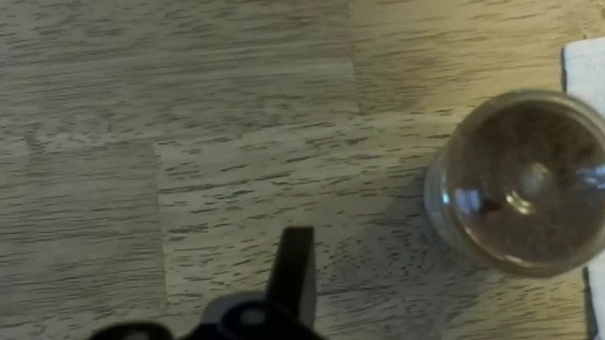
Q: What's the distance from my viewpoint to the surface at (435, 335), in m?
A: 0.250 meters
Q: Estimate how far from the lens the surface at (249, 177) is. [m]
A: 0.266 meters
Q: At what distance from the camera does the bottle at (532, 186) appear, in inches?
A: 5.9 inches
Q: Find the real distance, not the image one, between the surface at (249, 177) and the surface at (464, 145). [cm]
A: 12.7 centimeters
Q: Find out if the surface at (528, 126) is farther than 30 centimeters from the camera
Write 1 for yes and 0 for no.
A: 0
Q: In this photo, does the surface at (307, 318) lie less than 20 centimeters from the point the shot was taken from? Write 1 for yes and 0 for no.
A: 1
